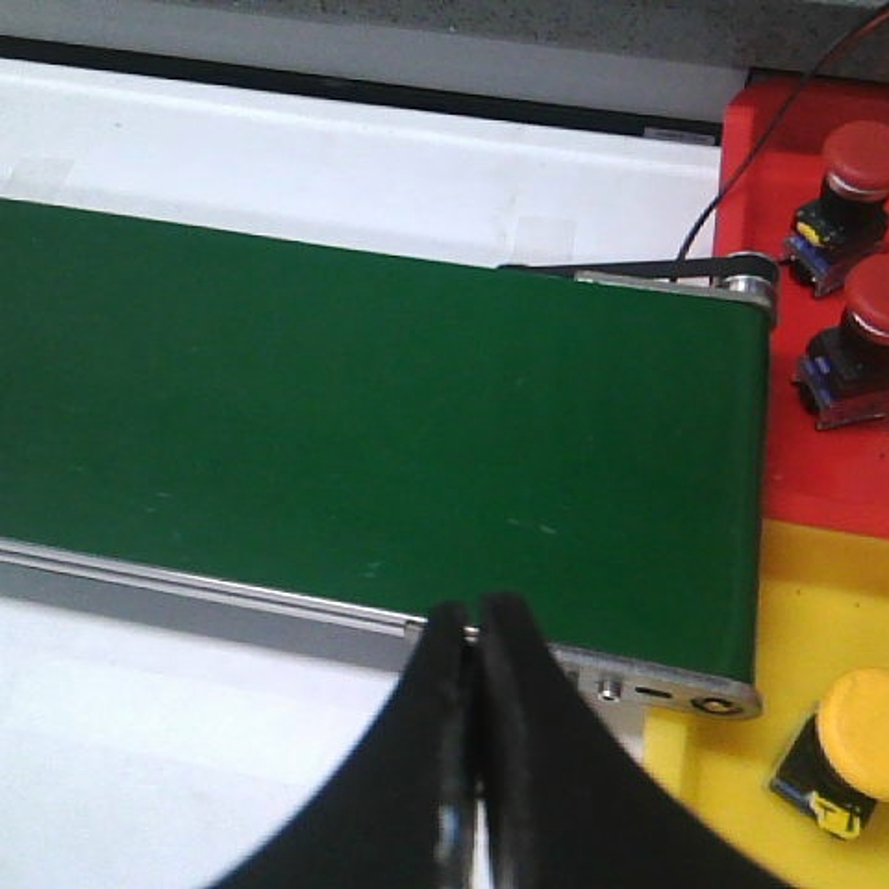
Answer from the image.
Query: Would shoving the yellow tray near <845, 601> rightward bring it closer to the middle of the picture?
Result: no
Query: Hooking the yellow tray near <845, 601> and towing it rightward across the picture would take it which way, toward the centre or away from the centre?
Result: away from the centre
